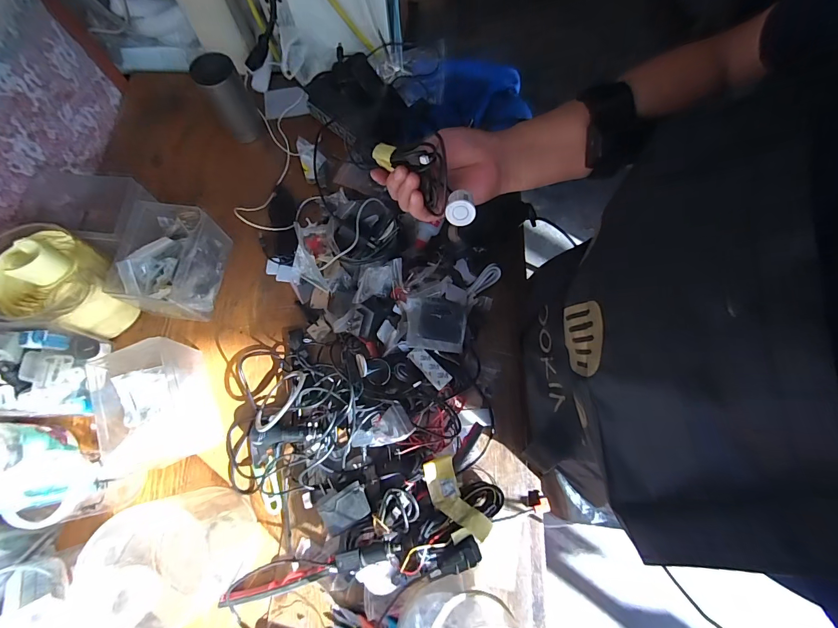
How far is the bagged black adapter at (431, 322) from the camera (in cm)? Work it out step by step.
Edges: (406, 325), (466, 325)
Physical span ~ 8.0 cm
Apparent span = 466 - 406 = 60 px
Focal length ~ 380 px
Depth = focal length * physical span / apparent span = 380 * 8.0 / 60 = 50.7 cm
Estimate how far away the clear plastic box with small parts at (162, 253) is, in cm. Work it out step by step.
Edges: (188, 205), (155, 313)
Physical span ~ 15.9 cm
Apparent span = sqrt((188 - 155)**2 + (313 - 205)**2) = 113 px
Depth = focal length * physical span / apparent span = 380 * 15.9 / 113 = 53.5 cm
